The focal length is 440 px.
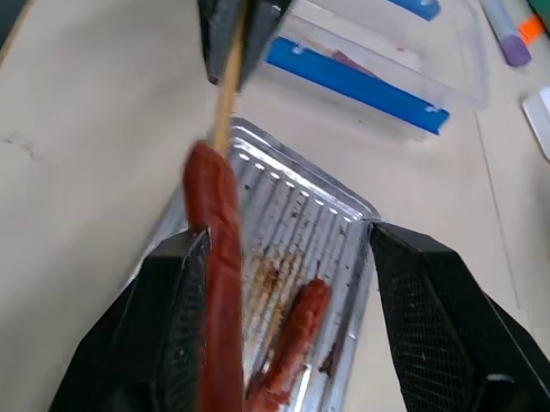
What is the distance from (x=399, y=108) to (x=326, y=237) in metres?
0.143

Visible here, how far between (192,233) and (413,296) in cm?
4.5

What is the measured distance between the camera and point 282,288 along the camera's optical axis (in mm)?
271

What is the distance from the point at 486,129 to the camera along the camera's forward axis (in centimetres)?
45.1

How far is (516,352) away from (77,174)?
0.800ft

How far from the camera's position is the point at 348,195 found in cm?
32.1

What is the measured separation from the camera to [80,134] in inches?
10.35

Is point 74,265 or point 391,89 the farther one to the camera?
point 391,89

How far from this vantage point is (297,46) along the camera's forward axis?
1.081ft

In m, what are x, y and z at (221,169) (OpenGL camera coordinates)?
(-0.017, 0.011, -0.137)

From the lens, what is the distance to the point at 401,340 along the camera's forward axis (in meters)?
0.084

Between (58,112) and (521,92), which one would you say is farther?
(521,92)

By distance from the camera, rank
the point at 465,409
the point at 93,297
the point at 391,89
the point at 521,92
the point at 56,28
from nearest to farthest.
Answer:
1. the point at 465,409
2. the point at 93,297
3. the point at 56,28
4. the point at 391,89
5. the point at 521,92

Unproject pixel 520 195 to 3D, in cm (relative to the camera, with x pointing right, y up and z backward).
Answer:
(23.4, 1.0, -42.2)

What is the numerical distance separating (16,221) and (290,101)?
0.220 metres

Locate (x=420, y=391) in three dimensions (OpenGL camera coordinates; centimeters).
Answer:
(2.4, -3.1, -7.4)

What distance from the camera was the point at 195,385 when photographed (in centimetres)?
7.6

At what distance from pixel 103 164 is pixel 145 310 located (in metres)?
0.216

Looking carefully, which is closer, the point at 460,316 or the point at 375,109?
the point at 460,316

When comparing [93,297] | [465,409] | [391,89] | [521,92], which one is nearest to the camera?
[465,409]

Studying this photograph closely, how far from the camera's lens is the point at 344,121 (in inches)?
14.56

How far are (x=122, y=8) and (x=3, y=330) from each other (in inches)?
9.16

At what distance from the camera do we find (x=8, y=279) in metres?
0.214
